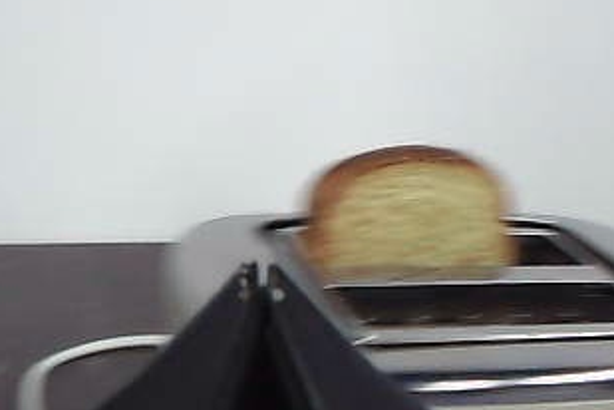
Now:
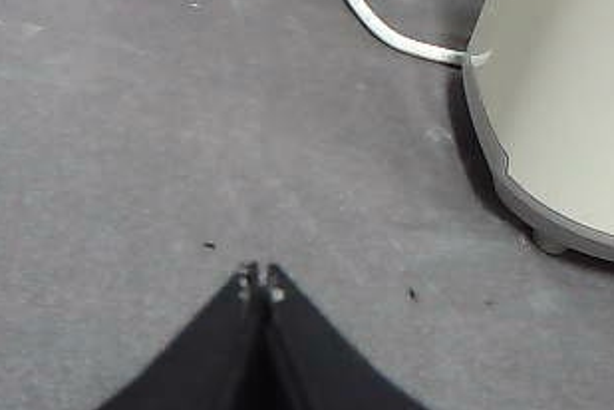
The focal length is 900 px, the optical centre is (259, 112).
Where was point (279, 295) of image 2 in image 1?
on the gripper
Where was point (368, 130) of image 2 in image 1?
out of view
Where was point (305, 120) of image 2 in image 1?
out of view
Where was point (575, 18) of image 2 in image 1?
out of view
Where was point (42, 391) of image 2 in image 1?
out of view
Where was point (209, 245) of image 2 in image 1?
out of view
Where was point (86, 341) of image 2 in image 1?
out of view
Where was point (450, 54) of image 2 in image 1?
out of view
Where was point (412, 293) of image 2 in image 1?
out of view
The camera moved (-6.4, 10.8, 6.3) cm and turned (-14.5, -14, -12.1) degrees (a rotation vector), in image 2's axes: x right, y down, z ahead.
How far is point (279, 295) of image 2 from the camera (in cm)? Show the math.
Same point in image 1: it moves with the camera, so can't triangulate
Estimated depth ≈ 11.9 cm
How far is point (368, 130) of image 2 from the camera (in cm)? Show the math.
Same point in image 1: out of view, so can't triangulate
Estimated depth ≈ 39.6 cm
